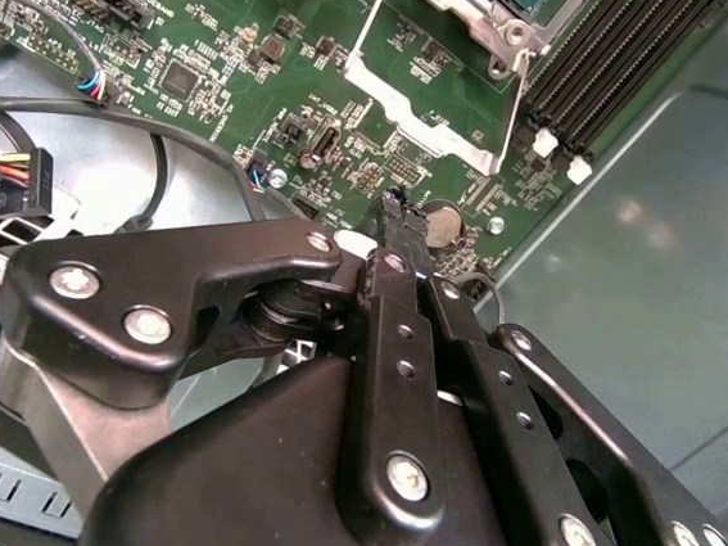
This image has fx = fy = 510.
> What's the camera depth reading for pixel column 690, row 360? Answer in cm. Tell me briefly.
The z-distance from the camera to pixel column 690, row 360 is 15.0 centimetres.
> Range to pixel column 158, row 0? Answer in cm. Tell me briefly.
Pixel column 158, row 0 is at a depth of 17.7 centimetres.
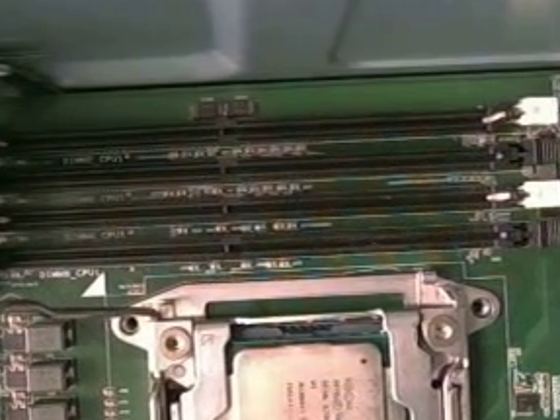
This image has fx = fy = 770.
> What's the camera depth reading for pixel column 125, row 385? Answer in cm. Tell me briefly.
The z-distance from the camera to pixel column 125, row 385 is 20.6 centimetres.
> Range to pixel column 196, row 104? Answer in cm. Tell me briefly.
Pixel column 196, row 104 is at a depth of 20.8 centimetres.
